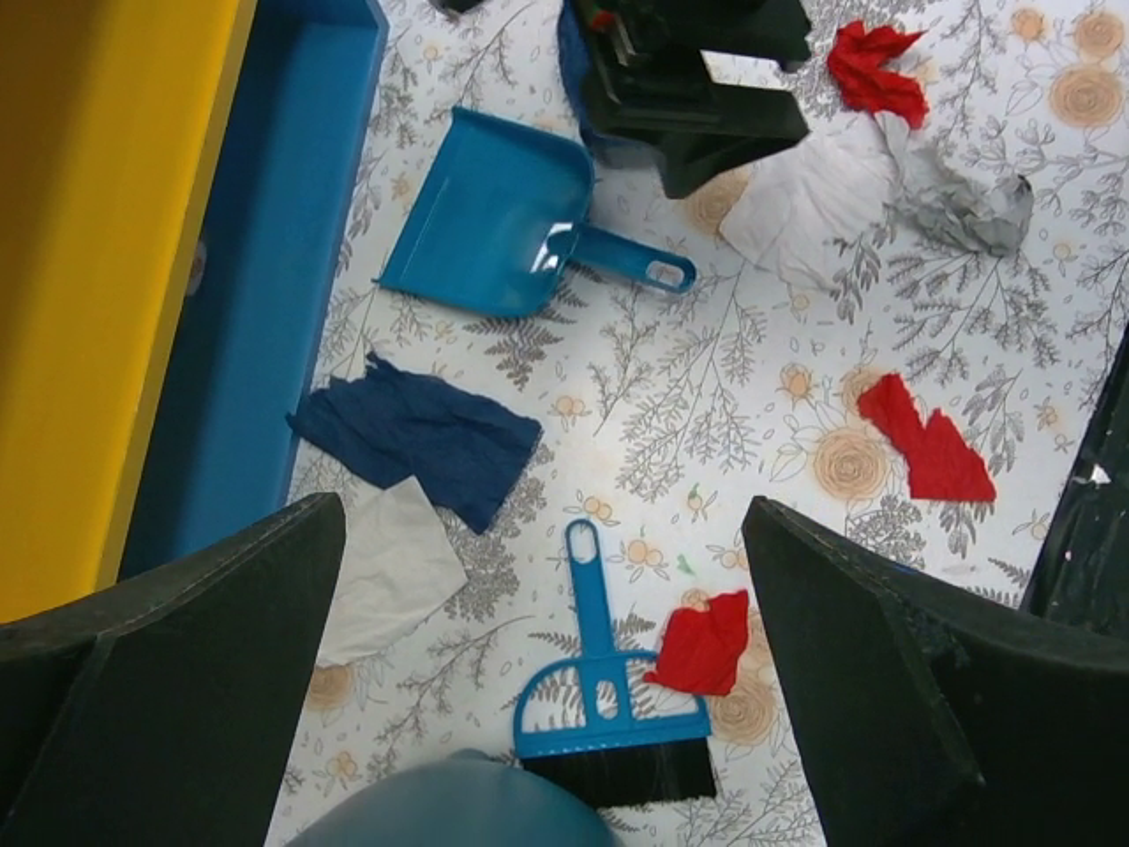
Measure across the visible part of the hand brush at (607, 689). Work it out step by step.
Physical size ≈ 15.2 cm
Endpoints: (592, 525), (619, 805)
Size in the image = √((619 - 592)² + (805 - 525)²) = 281 px
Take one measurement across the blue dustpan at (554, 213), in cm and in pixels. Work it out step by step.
Physical size ≈ 10.5 cm
Endpoints: (528, 312), (574, 143)
Size in the image = √((574 - 528)² + (312 - 143)²) = 175 px
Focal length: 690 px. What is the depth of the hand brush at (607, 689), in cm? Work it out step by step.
Distance from the camera = focal length · physical size / size in the image = 690 · 15.2 / 281 = 37.3 cm
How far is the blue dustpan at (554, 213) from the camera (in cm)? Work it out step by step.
Distance from the camera = focal length · physical size / size in the image = 690 · 10.5 / 175 = 41.4 cm
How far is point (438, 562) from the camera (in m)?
0.396
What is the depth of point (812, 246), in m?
0.402
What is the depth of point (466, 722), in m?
0.389
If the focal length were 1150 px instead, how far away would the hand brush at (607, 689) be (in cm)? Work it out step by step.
Distance from the camera = focal length · physical size / size in the image = 1150 · 15.2 / 281 = 62.2 cm
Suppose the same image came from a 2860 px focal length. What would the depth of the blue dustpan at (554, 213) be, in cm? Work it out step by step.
Distance from the camera = focal length · physical size / size in the image = 2860 · 10.5 / 175 = 171.6 cm
